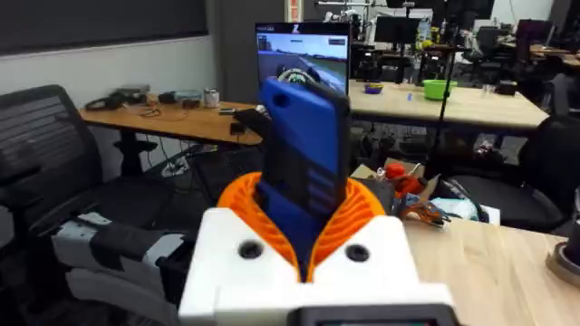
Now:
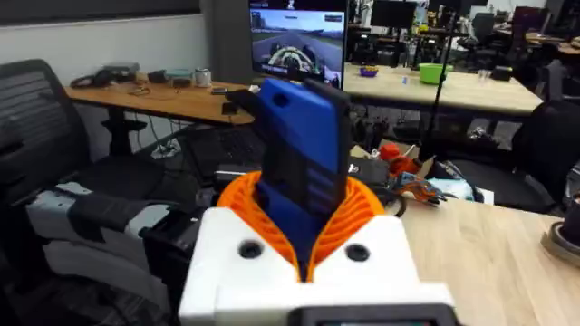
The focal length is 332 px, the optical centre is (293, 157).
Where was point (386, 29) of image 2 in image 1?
[390, 45]
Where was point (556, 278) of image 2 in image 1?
[561, 299]
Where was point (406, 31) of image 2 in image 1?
[410, 46]
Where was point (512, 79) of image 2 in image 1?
[517, 93]
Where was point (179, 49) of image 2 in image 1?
[188, 70]
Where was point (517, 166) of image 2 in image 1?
[525, 180]
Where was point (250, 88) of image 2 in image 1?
[257, 107]
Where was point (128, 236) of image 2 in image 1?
[145, 265]
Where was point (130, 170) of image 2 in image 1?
[140, 190]
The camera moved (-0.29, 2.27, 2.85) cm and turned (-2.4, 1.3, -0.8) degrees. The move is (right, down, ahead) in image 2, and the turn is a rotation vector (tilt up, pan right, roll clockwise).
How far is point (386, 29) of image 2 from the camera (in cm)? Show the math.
In image 1: (390, 45)
Lens distortion: small
Corrected for the turn = (390, 45) rotated by (2.4, -1.3, 0.8) degrees = (385, 31)
Parallax in y = 31 - 29 = 2 px, too small to triangulate
Depth by eye: about 510.1 cm
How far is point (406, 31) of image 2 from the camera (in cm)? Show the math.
In image 1: (410, 46)
Lens distortion: small
Corrected for the turn = (410, 46) rotated by (2.4, -1.3, 0.8) degrees = (405, 33)
Parallax in y = 33 - 31 = 2 px, too small to triangulate
Depth by eye: about 502.9 cm
